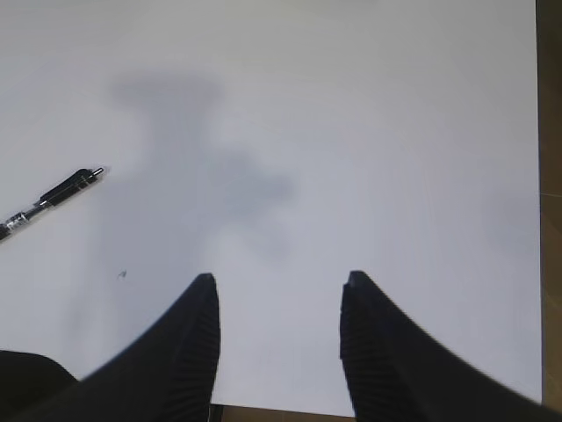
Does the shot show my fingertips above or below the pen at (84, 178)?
Below.
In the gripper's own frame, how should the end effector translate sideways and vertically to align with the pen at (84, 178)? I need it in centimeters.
Left by 16.8 cm / down by 7.3 cm.
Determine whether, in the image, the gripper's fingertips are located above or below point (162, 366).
Above.
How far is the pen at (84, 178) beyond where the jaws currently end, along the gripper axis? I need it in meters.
0.263 m.
